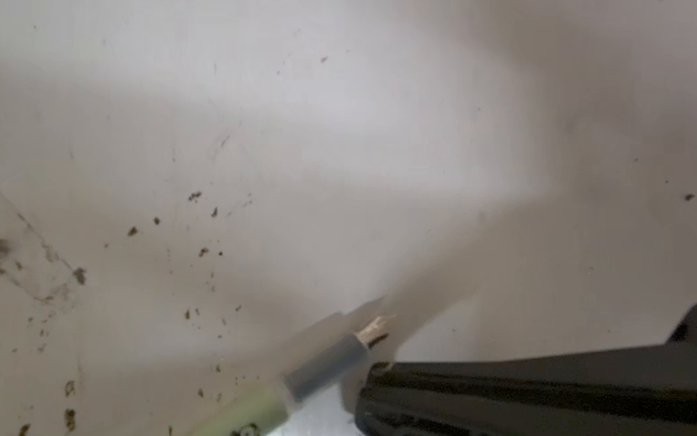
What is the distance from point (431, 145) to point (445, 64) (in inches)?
0.93

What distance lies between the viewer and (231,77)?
0.375ft

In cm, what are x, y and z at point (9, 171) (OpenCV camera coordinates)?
(-7.4, -1.0, 8.5)

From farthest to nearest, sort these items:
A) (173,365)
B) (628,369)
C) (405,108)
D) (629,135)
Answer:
(629,135) > (405,108) > (628,369) > (173,365)

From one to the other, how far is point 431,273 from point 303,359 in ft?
0.168

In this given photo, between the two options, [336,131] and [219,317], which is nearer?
[219,317]

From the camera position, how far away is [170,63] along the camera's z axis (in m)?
0.106

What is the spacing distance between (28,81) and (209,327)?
0.224 feet

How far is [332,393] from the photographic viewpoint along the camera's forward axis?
132 millimetres

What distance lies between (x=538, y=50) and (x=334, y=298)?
0.356ft

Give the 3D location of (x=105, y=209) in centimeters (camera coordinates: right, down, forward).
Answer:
(-5.7, -0.3, 9.6)

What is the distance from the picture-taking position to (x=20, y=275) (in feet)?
0.278

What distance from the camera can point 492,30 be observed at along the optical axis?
0.167 meters

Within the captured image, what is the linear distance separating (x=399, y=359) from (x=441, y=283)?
2.7 cm

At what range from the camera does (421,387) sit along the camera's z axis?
5.10 inches

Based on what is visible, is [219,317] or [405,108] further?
[405,108]

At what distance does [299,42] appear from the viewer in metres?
0.126

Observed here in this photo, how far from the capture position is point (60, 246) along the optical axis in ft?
0.295

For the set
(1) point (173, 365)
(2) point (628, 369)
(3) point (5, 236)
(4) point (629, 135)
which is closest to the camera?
(3) point (5, 236)

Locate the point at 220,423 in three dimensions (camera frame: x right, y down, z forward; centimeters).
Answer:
(-3.5, 5.2, 11.1)

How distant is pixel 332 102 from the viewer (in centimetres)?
13.1

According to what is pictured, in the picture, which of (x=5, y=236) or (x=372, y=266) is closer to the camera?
(x=5, y=236)

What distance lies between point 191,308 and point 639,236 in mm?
190
